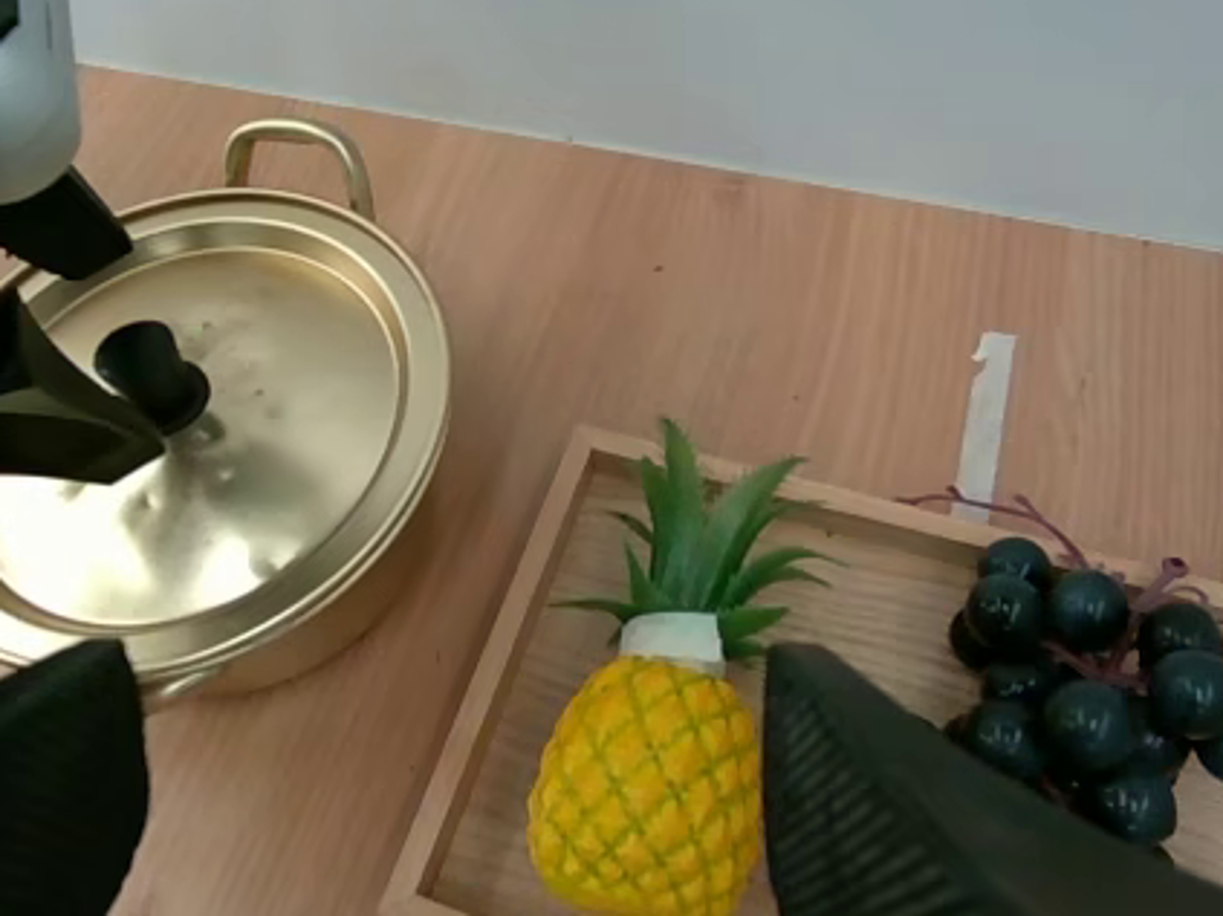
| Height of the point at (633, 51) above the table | 2.1 inches. |
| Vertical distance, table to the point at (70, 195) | 5.0 inches. |
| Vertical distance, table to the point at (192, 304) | 2.8 inches. |
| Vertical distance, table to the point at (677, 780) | 2.6 inches. |
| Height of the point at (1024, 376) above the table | 0.0 inches. |
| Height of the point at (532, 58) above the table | 1.7 inches. |
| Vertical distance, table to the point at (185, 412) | 3.2 inches. |
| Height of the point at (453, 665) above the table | 0.0 inches. |
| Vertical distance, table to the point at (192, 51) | 0.7 inches. |
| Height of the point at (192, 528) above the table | 2.9 inches. |
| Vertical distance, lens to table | 13.5 inches. |
